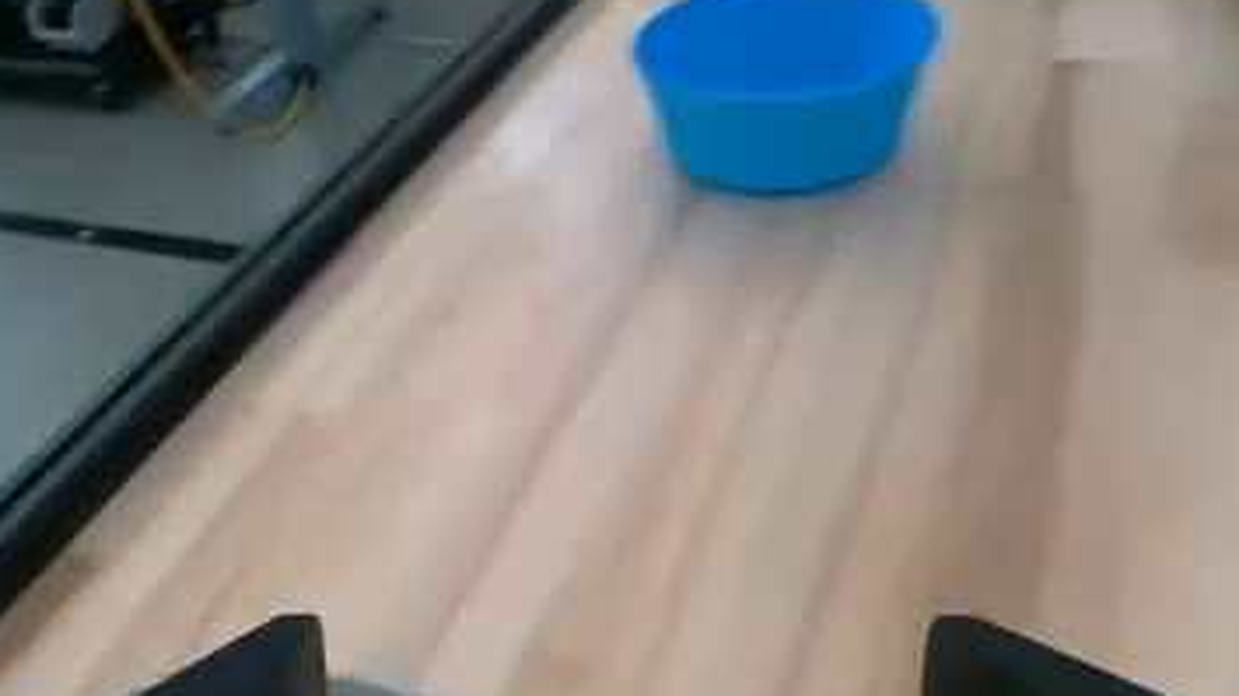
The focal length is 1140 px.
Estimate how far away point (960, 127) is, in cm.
50.0
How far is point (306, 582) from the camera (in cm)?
33.4
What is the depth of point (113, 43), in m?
2.91
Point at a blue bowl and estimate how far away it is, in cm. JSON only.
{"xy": [782, 61], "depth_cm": 50.1}
